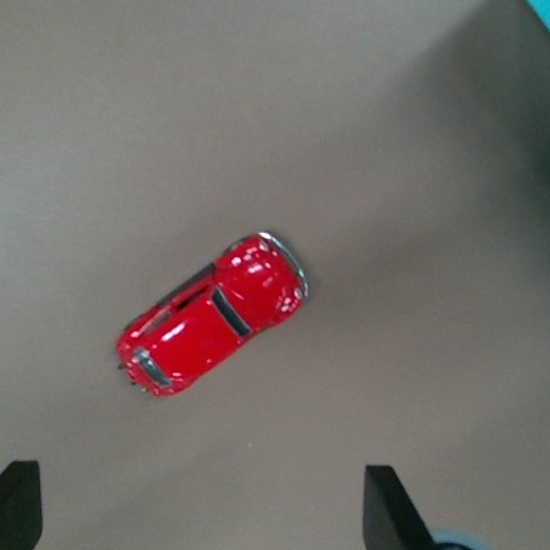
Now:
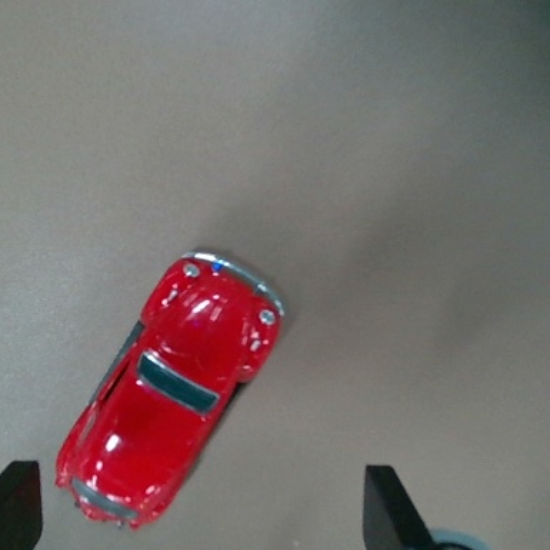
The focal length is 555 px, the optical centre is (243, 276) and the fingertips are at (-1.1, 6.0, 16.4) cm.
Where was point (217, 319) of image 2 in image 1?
[268, 284]
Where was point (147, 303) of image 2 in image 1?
[224, 254]
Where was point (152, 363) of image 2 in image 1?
[219, 294]
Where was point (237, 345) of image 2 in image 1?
[274, 304]
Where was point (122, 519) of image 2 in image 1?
[154, 384]
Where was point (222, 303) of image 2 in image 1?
[274, 275]
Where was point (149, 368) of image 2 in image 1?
[217, 297]
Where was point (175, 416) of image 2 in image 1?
[222, 333]
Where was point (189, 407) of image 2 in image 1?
[233, 331]
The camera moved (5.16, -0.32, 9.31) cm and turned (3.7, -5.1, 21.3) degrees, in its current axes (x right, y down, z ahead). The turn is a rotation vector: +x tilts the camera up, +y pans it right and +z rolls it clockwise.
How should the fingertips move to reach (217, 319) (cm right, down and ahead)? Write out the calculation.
Match in image 1: (268, 284)
Lens distortion: small
Corrected for the turn = (268, 284) rotated by (-3.7, 5.1, -21.3) degrees = (325, 300)
Shift in x = 325 - 217 = 108 px
Pixels from centre = 325 - 243 = 82 px
Depth = (focal length · move right - pixels from centre · move ahead) / shift = (555 · 5.16 - 82 · 9.31) / 108 = (2863.8 - 763.42) / 108 = 2100.38 / 108 = 19.4 cm
Right of the camera = (x - centre x) · depth / focal length = (217 - 243) · 19.4 / 555 = -0.9 cm
Down from the camera = (y - centre y) · depth / focal length = (319 - 276) · 19.4 / 555 = 1.5 cm
From the fingertips = (right, down, depth) - fingertips = (-0.9, 1.5, 19.4) - (-1.1, 6.0, 16.4) = (0.2, -4.5, 3.0) cm
Between the fingers? no
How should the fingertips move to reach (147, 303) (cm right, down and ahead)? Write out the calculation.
Match in image 1: (224, 254)
Lens distortion: small
Corrected for the turn = (224, 254) rotated by (-3.7, 5.1, -21.3) degrees = (272, 288)
Shift in x = 272 - 147 = 125 px
Pixels from centre = 272 - 243 = 29 px
Depth = (focal length · move right - pixels from centre · move ahead) / shift = (555 · 5.16 - 29 · 9.31) / 125 = (2863.8 - 269.99) / 125 = 2593.81 / 125 = 20.8 cm
Right of the camera = (x - centre x) · depth / focal length = (147 - 243) · 20.8 / 555 = -3.6 cm
Down from the camera = (y - centre y) · depth / focal length = (303 - 276) · 20.8 / 555 = 1.0 cm
From the fingertips = (right, down, depth) - fingertips = (-3.6, 1.0, 20.8) - (-1.1, 6.0, 16.4) = (-2.5, -5.0, 4.4) cm
Between the fingers? no
